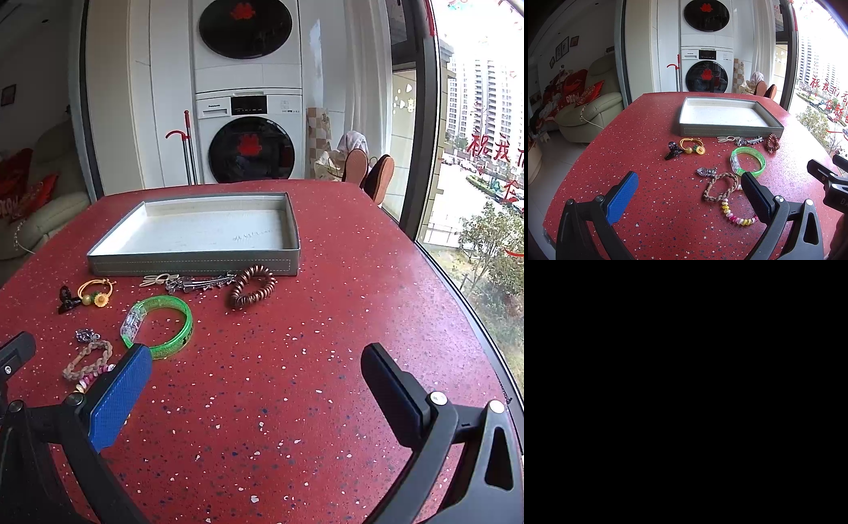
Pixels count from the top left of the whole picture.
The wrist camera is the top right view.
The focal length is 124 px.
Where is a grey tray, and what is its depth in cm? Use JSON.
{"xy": [730, 131], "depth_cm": 28.9}
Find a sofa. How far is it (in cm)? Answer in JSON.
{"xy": [594, 111], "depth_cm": 79.5}
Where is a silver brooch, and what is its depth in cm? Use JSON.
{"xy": [706, 171], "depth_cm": 20.8}
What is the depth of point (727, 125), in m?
0.281
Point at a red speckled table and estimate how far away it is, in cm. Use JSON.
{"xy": [647, 140], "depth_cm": 29.6}
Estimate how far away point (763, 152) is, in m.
0.250
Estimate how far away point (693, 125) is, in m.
0.286
